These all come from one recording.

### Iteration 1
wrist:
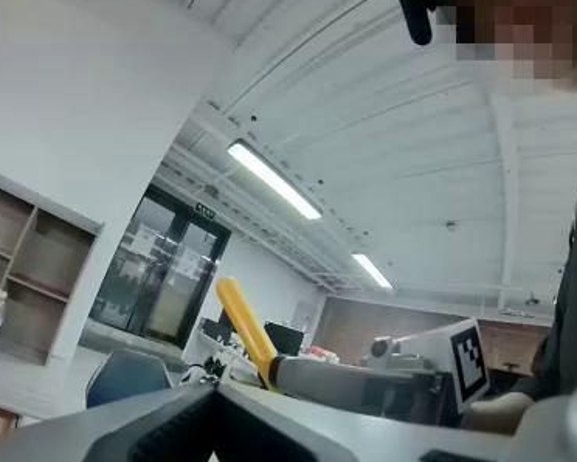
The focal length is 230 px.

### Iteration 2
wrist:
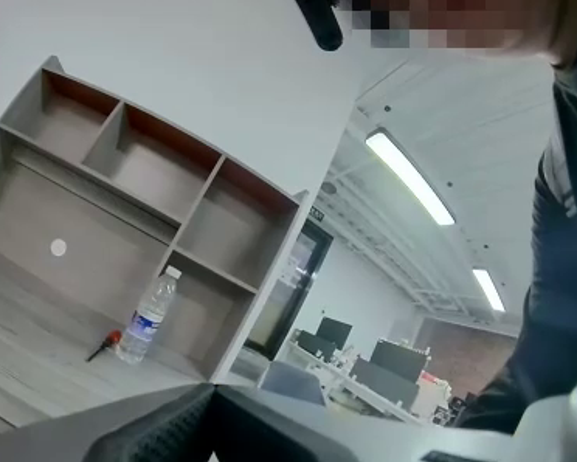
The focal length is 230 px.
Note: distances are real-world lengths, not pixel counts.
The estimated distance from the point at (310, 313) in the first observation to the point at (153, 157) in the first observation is 5.1 m.
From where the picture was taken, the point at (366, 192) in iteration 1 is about 2.7 m away.
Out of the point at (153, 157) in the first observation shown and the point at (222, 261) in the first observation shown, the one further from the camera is the point at (222, 261) in the first observation shown.
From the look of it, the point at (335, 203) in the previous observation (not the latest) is 3.1 m from the camera.
